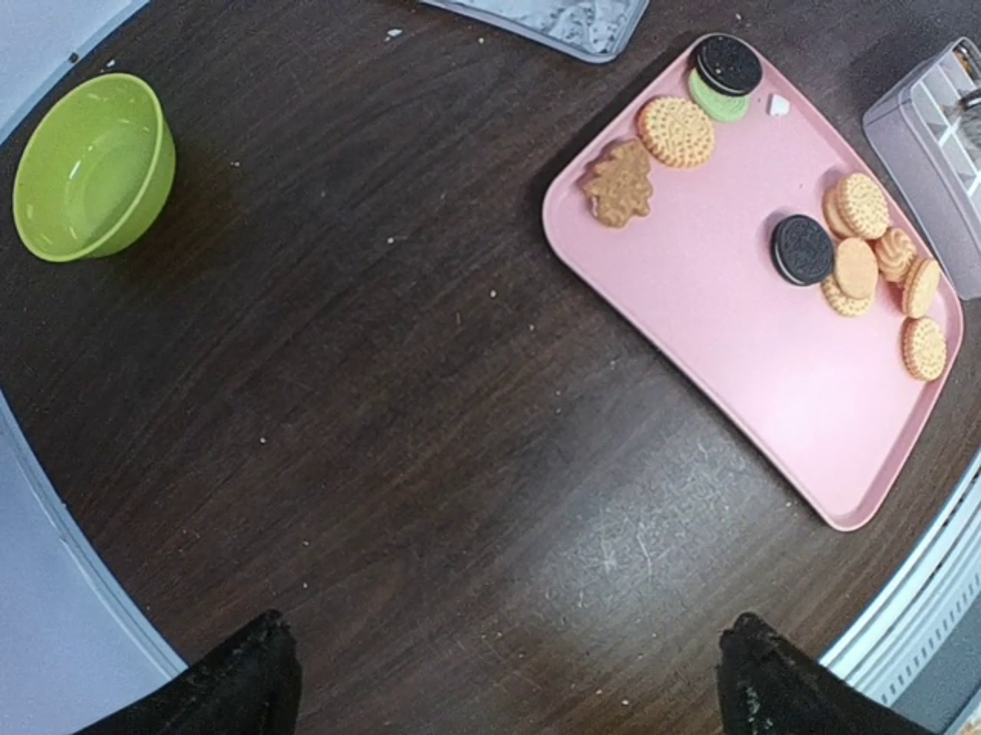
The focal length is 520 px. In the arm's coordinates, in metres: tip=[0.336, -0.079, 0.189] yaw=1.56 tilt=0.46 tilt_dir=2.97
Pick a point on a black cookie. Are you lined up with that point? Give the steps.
Black cookie: pixel (802, 244)
Where the gripper would land: (481, 491)
Error right in the picture ~ 0.198 m
Error up in the picture ~ 0.147 m
Picture right, in the arm's axes = (cos(yaw), sin(yaw)) = (cos(1.56), sin(1.56)) = (0.011, 1.000)
Picture up, in the arm's axes = (-sin(yaw), cos(yaw)) = (-1.000, 0.011)
Move = error right * picture right + error up * picture up = 0.198 * (0.011, 1.000) + 0.147 * (-1.000, 0.011) = (-0.145, 0.200) m
New position = tip + move = (0.336, -0.079) + (-0.145, 0.200) = (0.191, 0.121) m
Distance to move = sqrt((-0.145)**2 + 0.200**2) = 0.247 m
Lined up (within 0.02 m)? 0.247 >= 0.02, so no
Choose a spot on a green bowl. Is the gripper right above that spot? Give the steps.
Green bowl: pixel (94, 182)
Where the gripper would land: (481, 491)
Error right in the picture ~ -0.251 m
Error up in the picture ~ 0.182 m
Picture right, in the arm's axes = (cos(yaw), sin(yaw)) = (cos(1.56), sin(1.56)) = (0.011, 1.000)
Picture up, in the arm's axes = (-sin(yaw), cos(yaw)) = (-1.000, 0.011)
Move = error right * picture right + error up * picture up = -0.251 * (0.011, 1.000) + 0.182 * (-1.000, 0.011) = (-0.185, -0.249) m
New position = tip + move = (0.336, -0.079) + (-0.185, -0.249) = (0.151, -0.328) m
Distance to move = sqrt((-0.185)**2 + (-0.249)**2) = 0.310 m
Lined up (within 0.02 m)? 0.310 >= 0.02, so no
